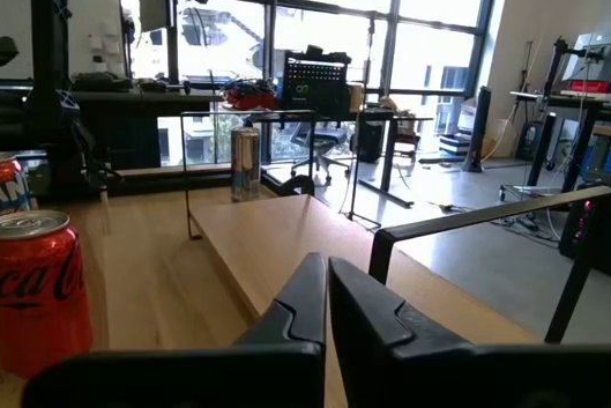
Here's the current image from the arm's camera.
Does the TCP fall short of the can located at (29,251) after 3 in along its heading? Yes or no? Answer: Yes.
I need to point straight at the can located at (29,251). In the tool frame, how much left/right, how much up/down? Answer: Left 8.0 in and down 2.6 in.
